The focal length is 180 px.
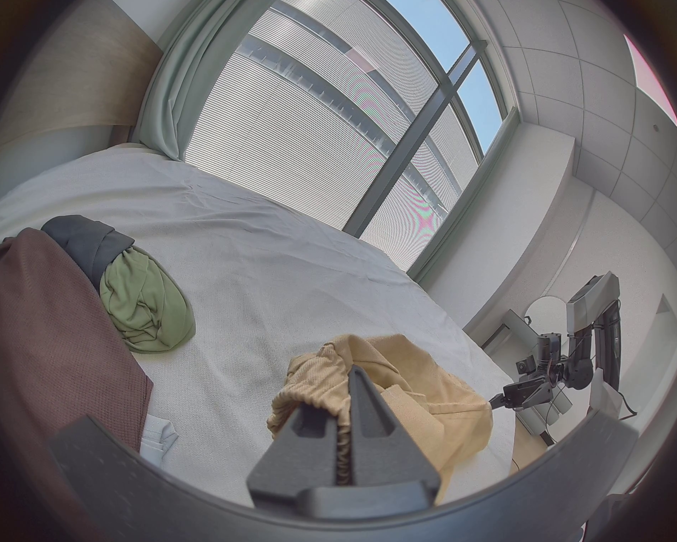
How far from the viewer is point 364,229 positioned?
1487 mm

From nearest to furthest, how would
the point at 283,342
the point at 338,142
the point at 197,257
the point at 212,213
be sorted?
the point at 283,342
the point at 197,257
the point at 212,213
the point at 338,142

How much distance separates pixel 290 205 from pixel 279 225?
2.032 feet

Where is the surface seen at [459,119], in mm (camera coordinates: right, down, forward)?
(1196, -1499, 1281)

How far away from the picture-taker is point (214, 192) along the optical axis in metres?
0.582

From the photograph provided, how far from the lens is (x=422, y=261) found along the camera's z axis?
1.949 m

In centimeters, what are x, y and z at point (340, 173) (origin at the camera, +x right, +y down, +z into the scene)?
(1.8, -71.2, 125.4)

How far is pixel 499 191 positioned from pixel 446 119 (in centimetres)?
101.4

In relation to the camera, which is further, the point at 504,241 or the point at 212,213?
the point at 504,241

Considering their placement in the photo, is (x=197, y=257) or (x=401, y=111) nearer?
(x=197, y=257)

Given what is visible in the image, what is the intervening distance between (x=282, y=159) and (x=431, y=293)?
1.937m

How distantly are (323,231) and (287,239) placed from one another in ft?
1.456

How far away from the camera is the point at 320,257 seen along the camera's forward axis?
2.090ft

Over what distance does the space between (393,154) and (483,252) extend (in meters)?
1.355

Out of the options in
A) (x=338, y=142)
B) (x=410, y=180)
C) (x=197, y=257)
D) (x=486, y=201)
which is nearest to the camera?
(x=197, y=257)

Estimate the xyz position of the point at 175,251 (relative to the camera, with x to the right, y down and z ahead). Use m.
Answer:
(-0.283, -0.034, 0.254)

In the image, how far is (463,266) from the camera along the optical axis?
69.40 inches

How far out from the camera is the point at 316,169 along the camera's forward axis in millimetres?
1151

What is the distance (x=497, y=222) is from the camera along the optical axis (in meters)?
1.549

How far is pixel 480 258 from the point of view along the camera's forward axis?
164.4 centimetres

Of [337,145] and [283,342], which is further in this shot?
[337,145]

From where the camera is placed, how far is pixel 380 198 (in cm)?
138.2

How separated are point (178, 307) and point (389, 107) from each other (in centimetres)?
165.4
